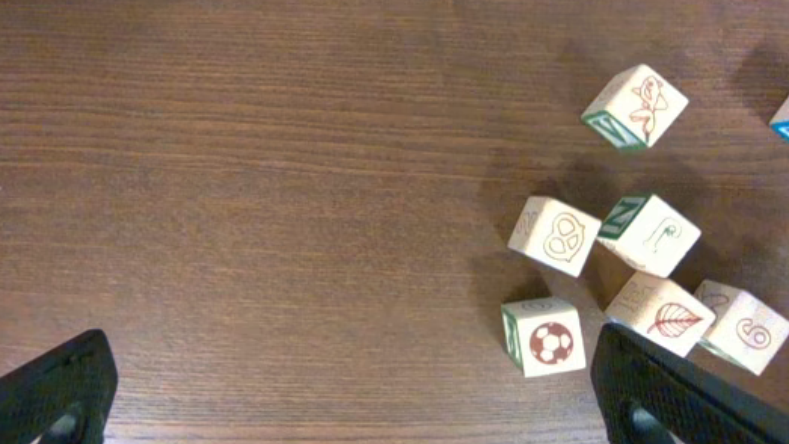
How much left-right adjustment before the fingers are lined up with the beige block located at 652,307 (cm)? Answer in a sentence.
To line the gripper up with the beige block located at 652,307, it needs to move 14.5 cm right.
Along the gripper's forward direction, how far do the fingertips have left to the beige block located at 652,307 (cm)? Answer in a sentence.
Counting only the direction the gripper points, the beige block located at 652,307 is ahead of the jaw tips by 11.6 cm.
